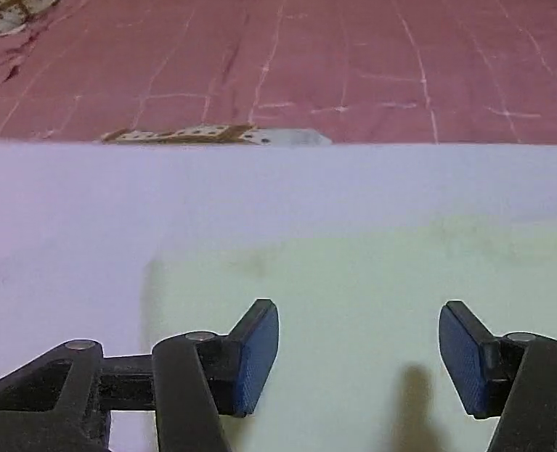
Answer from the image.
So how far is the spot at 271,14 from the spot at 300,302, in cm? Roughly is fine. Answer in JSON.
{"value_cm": 115}
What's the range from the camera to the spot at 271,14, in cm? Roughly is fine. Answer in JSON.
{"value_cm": 123}
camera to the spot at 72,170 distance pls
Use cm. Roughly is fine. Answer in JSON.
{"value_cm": 28}
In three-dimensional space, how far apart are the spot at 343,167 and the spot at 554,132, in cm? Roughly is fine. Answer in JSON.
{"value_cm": 66}
